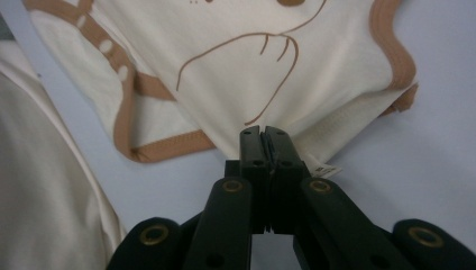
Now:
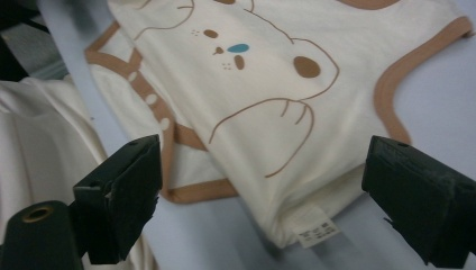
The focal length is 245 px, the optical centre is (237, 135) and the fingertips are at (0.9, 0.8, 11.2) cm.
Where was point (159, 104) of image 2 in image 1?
[116, 51]
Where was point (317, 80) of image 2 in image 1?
[301, 8]
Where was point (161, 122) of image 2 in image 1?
[118, 71]
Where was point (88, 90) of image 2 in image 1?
[30, 42]
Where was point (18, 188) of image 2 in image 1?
out of view
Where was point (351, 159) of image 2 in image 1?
[345, 92]
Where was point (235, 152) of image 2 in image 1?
[207, 98]
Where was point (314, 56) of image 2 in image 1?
out of view
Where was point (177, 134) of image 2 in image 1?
[140, 84]
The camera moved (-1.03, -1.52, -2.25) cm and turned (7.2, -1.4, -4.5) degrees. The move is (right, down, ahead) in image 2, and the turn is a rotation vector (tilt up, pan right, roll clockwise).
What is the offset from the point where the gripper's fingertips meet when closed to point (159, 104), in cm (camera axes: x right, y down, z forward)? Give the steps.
Same point in image 1: (116, 51)
Lens distortion: small
With the camera's turn undone = (116, 51) rotated by (-7.2, 1.4, 4.5) degrees = (133, 76)
Disparity in y = 76 − 104 = -28 px
Pixels from centre = 76 − 135 = -59 px
Depth = (focal length × move down − pixels from centre × move ahead) ÷ disparity = (245 × (-1.52) − (-59) × (-2.25)) ÷ (-28) = (-372.4 − 132.75) ÷ (-28) = -505.15 ÷ (-28) = 18.0 cm
Right of the camera = (x − centre x) × depth ÷ focal length = (159 − 237) × 18.0 ÷ 245 = -5.7 cm
Down from the camera = (y − centre y) × depth ÷ focal length = (104 − 135) × 18.0 ÷ 245 = -2.3 cm
Offset = (right, down, depth) − fingertips = (-5.7, -2.3, 18.0) − (0.9, 0.8, 11.2) = (-6.6, -3.1, 6.8) cm
Would closing now pinch that exact spot? no
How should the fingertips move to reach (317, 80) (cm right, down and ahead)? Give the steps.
Same point in image 1: (301, 8)
Lens distortion: small
With the camera's turn undone = (301, 8) rotated by (-7.2, 1.4, 4.5) degrees = (312, 49)
Disparity in y = 49 − 80 = -31 px
Pixels from centre = 49 − 135 = -86 px
Depth = (focal length × move down − pixels from centre × move ahead) ÷ disparity = (245 × (-1.52) − (-86) × (-2.25)) ÷ (-31) = (-372.4 − 193.5) ÷ (-31) = -565.9 ÷ (-31) = 18.3 cm
Right of the camera = (x − centre x) × depth ÷ focal length = (317 − 237) × 18.3 ÷ 245 = 6.0 cm
Down from the camera = (y − centre y) × depth ÷ focal length = (80 − 135) × 18.3 ÷ 245 = -4.1 cm
Offset = (right, down, depth) − fingertips = (6.0, -4.1, 18.3) − (0.9, 0.8, 11.2) = (5.1, -4.9, 7.1) cm
Would closing now pinch that exact spot? no
